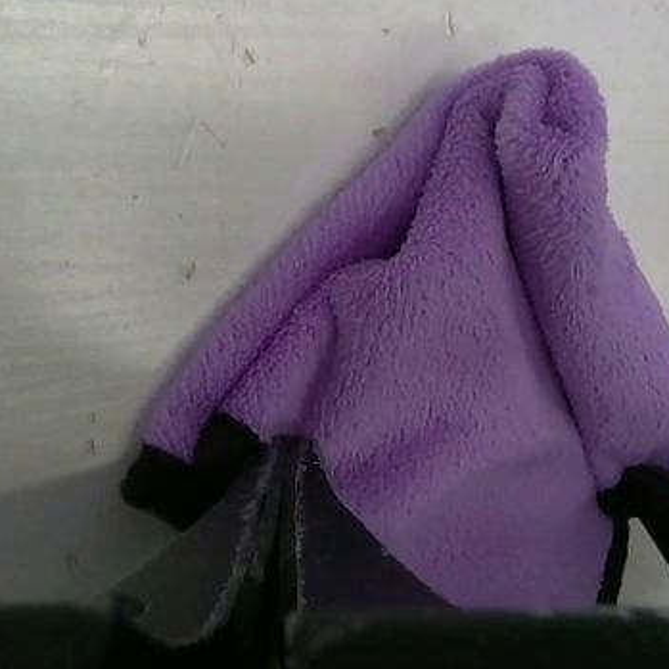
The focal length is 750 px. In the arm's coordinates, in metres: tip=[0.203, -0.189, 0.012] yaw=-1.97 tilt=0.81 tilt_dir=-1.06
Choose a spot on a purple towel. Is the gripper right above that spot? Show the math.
Purple towel: pixel (459, 328)
Where the gripper would land: (271, 434)
Gap right in the picture: about 0.035 m
Gap up in the picture: about 0.021 m
Picture right, in the arm's axes = (cos(yaw), sin(yaw)) = (cos(-1.97), sin(-1.97)) = (-0.389, -0.921)
Picture up, in the arm's axes = (-sin(yaw), cos(yaw)) = (0.921, -0.389)
Move = gap right * picture right + gap up * picture up = 0.035 * (-0.389, -0.921) + 0.021 * (0.921, -0.389) = (0.006, -0.040) m
Goal = tip + move = (0.203, -0.189) + (0.006, -0.040) = (0.209, -0.229) m
Distance to move = sqrt(0.006^2 + (-0.040)^2) = 0.040 m
Lined up (within 0.02 m)? 0.040 >= 0.02, so no
